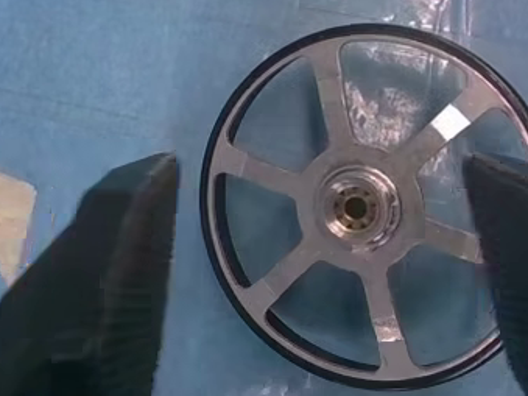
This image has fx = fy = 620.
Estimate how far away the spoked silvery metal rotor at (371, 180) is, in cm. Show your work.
Physical size ≈ 8.6 cm
Endpoints: (318, 373), (414, 29)
Apparent size = √((414 − 318)² + (373 − 29)²) = 357 px
Depth = focal length × physical size / apparent size = 620 × 8.6 / 357 = 14.9 cm
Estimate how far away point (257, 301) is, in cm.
14.7
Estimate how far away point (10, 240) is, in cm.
18.0
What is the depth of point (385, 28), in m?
0.154
